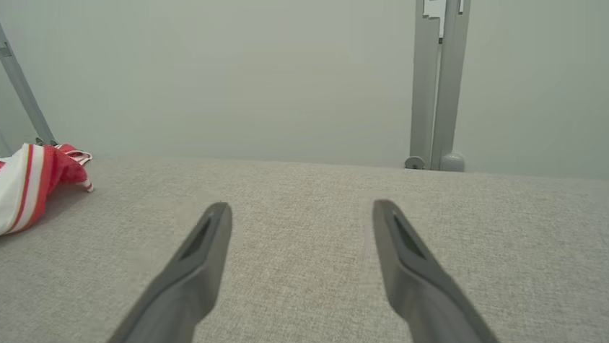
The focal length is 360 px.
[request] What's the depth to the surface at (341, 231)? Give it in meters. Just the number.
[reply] 0.262
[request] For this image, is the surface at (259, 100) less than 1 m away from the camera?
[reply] Yep
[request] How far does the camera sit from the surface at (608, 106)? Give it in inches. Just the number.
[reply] 18.2
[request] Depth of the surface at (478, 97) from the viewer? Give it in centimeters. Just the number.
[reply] 50.9
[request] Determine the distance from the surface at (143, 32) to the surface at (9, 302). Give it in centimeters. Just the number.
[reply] 54.7
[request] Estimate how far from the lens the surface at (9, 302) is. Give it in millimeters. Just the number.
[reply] 228
